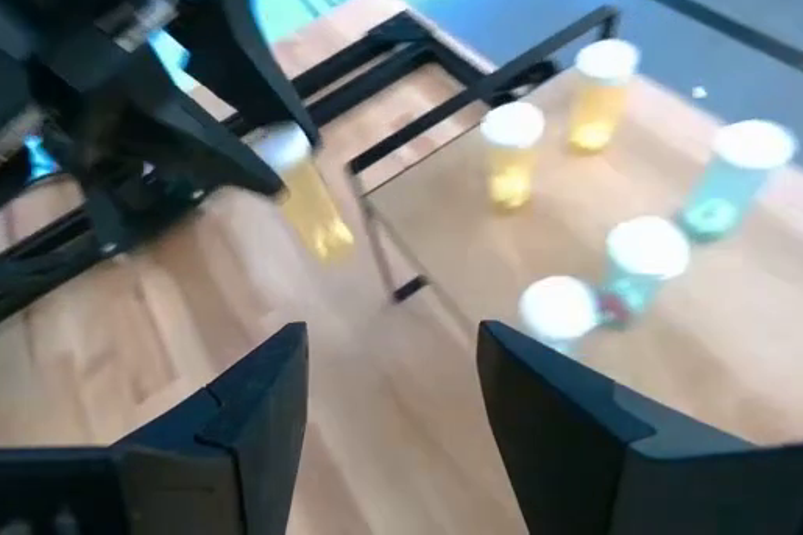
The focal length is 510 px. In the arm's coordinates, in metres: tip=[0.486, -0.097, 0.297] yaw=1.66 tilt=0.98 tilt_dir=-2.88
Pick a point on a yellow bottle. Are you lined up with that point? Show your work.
Yellow bottle: pixel (608, 58)
Going straight down, the gripper lands at: (472, 516)
Offset right in the picture ~ 0.104 m
Offset up in the picture ~ 0.184 m
Picture right, in the arm's axes = (cos(yaw), sin(yaw)) = (cos(1.66), sin(1.66)) = (-0.089, 0.996)
Picture up, in the arm's axes = (-sin(yaw), cos(yaw)) = (-0.996, -0.089)
Move = offset right * picture right + offset up * picture up = 0.104 * (-0.089, 0.996) + 0.184 * (-0.996, -0.089) = (-0.193, 0.087) m
Goal = tip + move = (0.486, -0.097) + (-0.193, 0.087) = (0.293, -0.010) m
Distance to move = sqrt((-0.193)**2 + 0.087**2) = 0.212 m
Lined up (within 0.02 m)? 0.212 >= 0.02, so no
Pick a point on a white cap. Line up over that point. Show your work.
White cap: pixel (515, 122)
Going straight down, the gripper lands at: (472, 516)
Offset right in the picture ~ 0.051 m
Offset up in the picture ~ 0.150 m
Picture right, in the arm's axes = (cos(yaw), sin(yaw)) = (cos(1.66), sin(1.66)) = (-0.089, 0.996)
Picture up, in the arm's axes = (-sin(yaw), cos(yaw)) = (-0.996, -0.089)
Move = offset right * picture right + offset up * picture up = 0.051 * (-0.089, 0.996) + 0.150 * (-0.996, -0.089) = (-0.154, 0.037) m
Goal = tip + move = (0.486, -0.097) + (-0.154, 0.037) = (0.332, -0.060) m
Distance to move = sqrt((-0.154)**2 + 0.037**2) = 0.158 m
Lined up before the move (within 0.02 m)? 0.158 >= 0.02, so no
